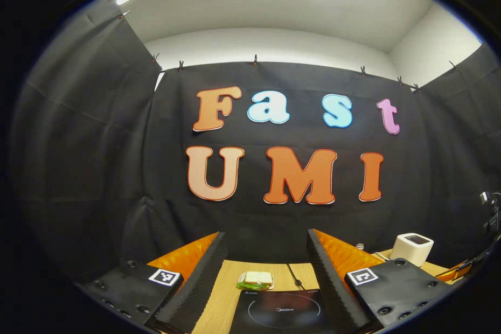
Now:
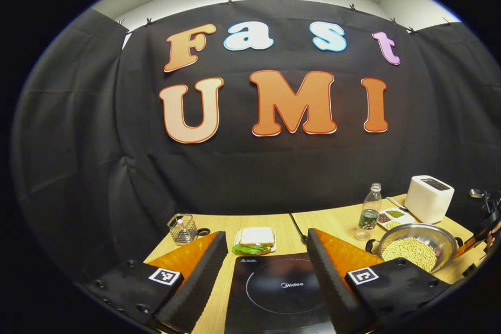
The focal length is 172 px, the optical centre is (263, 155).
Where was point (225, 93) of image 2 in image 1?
[245, 163]
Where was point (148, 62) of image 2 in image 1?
[178, 112]
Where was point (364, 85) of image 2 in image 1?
[363, 160]
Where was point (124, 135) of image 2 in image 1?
[148, 178]
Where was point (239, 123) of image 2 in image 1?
[253, 190]
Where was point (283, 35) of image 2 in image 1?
[298, 110]
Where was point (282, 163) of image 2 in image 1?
[284, 225]
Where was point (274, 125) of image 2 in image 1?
[282, 196]
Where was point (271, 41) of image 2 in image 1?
[287, 116]
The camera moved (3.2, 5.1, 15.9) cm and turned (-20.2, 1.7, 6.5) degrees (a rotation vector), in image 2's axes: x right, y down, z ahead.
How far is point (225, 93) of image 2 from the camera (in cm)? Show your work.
In image 1: (245, 163)
Lens distortion: too large to triangulate
Depth by eye ≈ 72.6 cm
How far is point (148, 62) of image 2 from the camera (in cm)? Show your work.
In image 1: (178, 112)
Lens distortion: too large to triangulate
Depth by eye ≈ 71.1 cm
